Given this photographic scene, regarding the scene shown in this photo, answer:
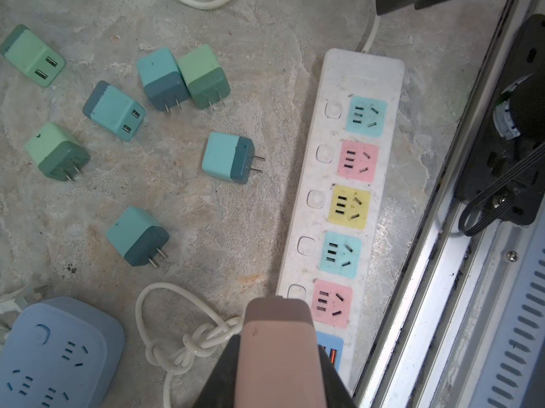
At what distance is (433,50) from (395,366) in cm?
31.6

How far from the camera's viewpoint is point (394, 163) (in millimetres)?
248

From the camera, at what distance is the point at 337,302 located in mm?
201

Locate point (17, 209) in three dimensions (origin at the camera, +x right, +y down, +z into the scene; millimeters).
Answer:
(-298, 6, 264)

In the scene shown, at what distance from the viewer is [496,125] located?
0.772 feet

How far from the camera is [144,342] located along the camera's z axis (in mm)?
222

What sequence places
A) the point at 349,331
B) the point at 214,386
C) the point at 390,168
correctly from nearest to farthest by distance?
the point at 214,386 → the point at 349,331 → the point at 390,168

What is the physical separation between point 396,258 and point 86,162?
14.05 inches

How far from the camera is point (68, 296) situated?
238 millimetres

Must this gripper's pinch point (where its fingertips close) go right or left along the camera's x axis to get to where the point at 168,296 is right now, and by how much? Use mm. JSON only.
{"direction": "left", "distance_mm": 110}

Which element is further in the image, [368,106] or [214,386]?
[368,106]

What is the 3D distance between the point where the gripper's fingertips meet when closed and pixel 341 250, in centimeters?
13.4

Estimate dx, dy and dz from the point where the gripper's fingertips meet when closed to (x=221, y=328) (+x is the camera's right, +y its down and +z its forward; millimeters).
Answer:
(-49, 60, 129)

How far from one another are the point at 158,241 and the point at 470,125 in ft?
1.13

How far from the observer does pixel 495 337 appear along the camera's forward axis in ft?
0.70

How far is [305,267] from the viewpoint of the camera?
0.21 m

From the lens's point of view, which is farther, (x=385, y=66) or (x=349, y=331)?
(x=385, y=66)

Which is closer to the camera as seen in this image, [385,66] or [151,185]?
[385,66]

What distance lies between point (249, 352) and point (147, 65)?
0.29 m

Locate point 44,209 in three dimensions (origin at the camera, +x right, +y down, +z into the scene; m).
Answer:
(-0.263, 0.006, 0.262)

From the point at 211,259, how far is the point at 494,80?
34.9cm

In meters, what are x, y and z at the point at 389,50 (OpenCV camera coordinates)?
(0.131, -0.161, 0.267)

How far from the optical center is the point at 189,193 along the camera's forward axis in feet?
0.84

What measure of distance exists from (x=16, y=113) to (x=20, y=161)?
0.06 m

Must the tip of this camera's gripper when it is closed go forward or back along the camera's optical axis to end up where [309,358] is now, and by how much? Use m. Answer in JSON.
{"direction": "back", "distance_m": 0.024}

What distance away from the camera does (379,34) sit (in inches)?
10.66

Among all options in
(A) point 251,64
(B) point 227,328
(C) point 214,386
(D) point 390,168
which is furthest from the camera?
(A) point 251,64
